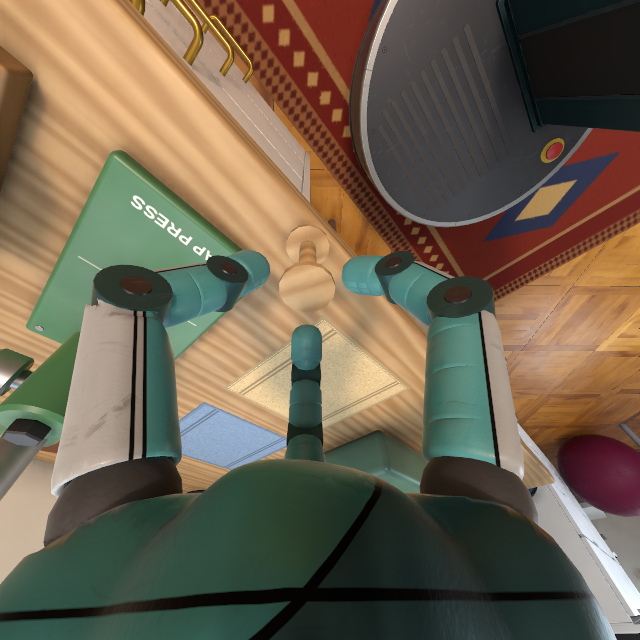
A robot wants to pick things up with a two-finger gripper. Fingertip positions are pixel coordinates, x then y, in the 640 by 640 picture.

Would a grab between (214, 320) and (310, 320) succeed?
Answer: No

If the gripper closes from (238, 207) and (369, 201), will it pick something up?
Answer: No

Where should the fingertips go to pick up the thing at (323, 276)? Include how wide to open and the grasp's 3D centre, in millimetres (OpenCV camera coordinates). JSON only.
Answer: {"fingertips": [[265, 262], [346, 265]], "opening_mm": 53, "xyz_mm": [-9, -37, 166]}

